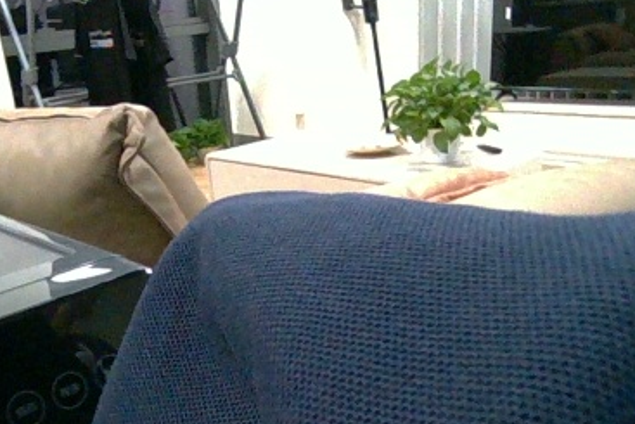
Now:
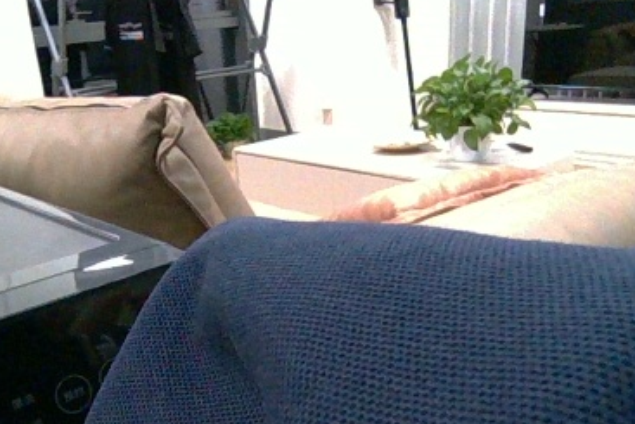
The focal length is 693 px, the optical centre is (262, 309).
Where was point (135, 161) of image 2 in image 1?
[98, 172]
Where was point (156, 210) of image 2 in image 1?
[121, 220]
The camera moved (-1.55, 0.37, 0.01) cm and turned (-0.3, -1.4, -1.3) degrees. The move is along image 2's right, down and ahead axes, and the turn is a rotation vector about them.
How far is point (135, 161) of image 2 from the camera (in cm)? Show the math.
Same point in image 1: (98, 172)
Lens distortion: small
Without the rotation = (98, 172) rotated by (0.3, 1.4, 1.3) degrees = (119, 165)
Shift in x = 119 - 135 = -16 px
Pixels from centre = 119 - 262 = -143 px
Depth = (focal length * move right - pixels from centre * move ahead) / shift = (693 * (-1.55) - (-143) * 0.01) / (-16) = (-1074.15 - (-1.43)) / (-16) = -1072.72 / (-16) = 67.0 cm
